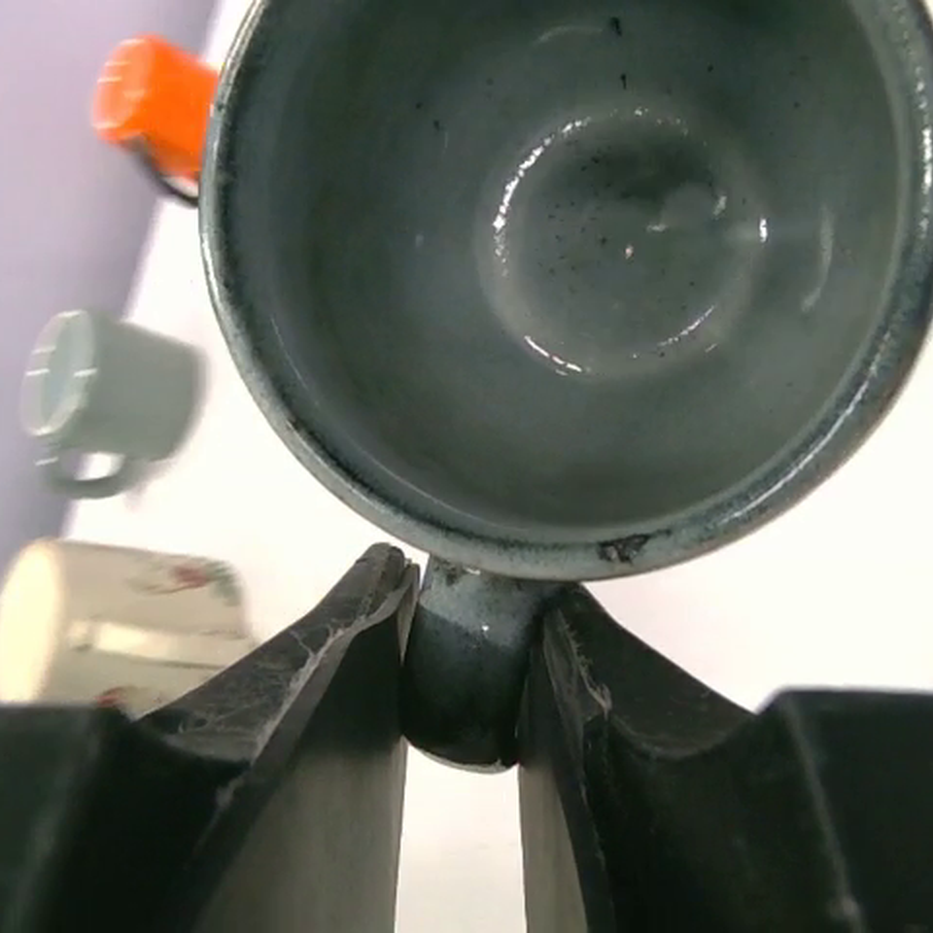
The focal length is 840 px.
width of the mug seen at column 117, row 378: 12 cm.
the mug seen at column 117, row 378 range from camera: 56 cm.
